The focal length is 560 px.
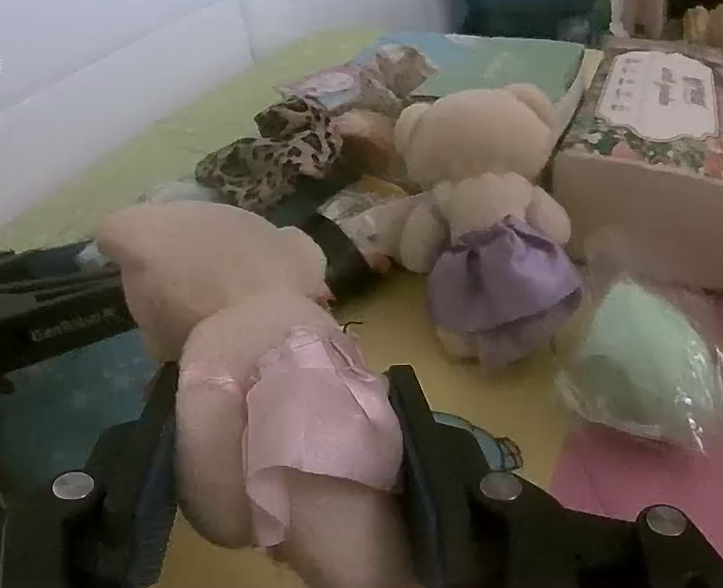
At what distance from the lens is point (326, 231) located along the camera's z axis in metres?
0.23

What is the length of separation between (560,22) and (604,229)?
0.84m

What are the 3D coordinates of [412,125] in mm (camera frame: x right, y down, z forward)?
(21, -65, 213)

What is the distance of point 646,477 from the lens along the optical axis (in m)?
0.16

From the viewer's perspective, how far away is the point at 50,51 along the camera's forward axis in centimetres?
35.2

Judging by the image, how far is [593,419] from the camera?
0.516ft

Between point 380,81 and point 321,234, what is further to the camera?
point 380,81

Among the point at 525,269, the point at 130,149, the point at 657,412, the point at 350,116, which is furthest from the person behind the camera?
the point at 130,149

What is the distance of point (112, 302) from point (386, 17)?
2.360 feet

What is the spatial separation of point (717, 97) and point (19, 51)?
17.60 inches

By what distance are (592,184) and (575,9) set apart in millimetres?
866

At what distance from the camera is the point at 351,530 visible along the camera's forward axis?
0.08 metres

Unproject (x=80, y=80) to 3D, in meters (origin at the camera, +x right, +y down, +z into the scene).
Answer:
(-0.223, -0.168, 0.384)

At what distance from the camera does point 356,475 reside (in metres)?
0.09

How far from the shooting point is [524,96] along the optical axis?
19.9 centimetres

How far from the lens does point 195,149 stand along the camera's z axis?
0.38 m

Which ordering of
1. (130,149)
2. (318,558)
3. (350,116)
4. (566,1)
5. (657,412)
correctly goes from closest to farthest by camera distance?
(318,558) < (657,412) < (350,116) < (130,149) < (566,1)

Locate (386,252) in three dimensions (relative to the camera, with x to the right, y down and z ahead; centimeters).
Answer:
(1.0, -1.7, 22.9)

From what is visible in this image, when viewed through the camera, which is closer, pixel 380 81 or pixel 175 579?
pixel 175 579

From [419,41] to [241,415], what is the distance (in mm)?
478

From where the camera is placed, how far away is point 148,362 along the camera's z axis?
23.0cm

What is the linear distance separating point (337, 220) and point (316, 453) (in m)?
0.16

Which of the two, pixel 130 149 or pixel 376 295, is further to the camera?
pixel 130 149
